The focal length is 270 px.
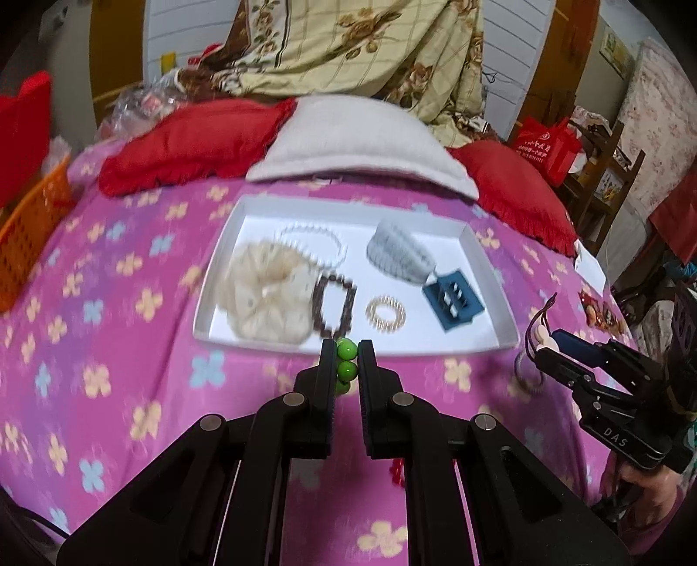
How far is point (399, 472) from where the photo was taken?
0.602ft

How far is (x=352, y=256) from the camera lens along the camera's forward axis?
332mm

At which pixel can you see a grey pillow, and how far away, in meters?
(352, 143), 0.405 meters

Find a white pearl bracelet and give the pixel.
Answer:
[311, 246]

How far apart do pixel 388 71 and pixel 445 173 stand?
1.661 ft

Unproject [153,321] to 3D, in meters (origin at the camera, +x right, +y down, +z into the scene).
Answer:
(-0.203, 0.039, 0.230)

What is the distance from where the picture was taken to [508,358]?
27.4cm

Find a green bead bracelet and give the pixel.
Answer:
(346, 348)

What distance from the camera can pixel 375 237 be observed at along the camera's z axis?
1.031ft

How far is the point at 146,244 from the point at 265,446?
0.360 metres

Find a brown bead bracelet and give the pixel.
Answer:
(333, 305)

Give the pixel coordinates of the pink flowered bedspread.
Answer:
(109, 348)

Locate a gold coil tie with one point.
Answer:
(386, 314)

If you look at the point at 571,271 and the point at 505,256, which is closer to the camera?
the point at 505,256

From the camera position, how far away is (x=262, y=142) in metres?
0.416

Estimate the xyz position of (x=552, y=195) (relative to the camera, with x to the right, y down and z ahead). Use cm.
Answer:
(49.1, -21.2, 47.0)

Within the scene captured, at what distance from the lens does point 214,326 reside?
0.242 metres

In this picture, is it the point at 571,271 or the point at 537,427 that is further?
the point at 571,271

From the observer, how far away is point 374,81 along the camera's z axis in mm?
663

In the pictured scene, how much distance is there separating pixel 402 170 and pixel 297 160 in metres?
0.178

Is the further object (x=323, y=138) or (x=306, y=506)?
(x=323, y=138)

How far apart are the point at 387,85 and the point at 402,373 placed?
37.86 inches

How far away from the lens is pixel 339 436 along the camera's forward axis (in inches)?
7.92
